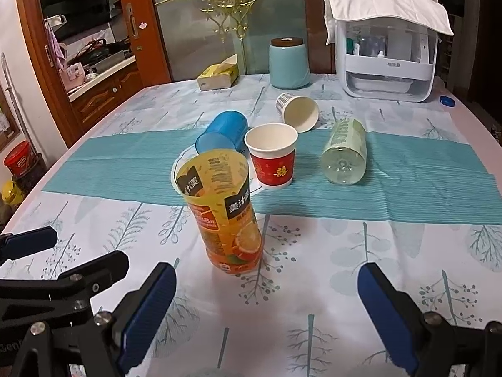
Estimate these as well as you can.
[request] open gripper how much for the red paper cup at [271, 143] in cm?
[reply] 5.8 centimetres.
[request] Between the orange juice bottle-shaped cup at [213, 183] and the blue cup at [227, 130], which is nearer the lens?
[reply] The orange juice bottle-shaped cup.
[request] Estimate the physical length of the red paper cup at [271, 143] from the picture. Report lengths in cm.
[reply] 8.9 centimetres.
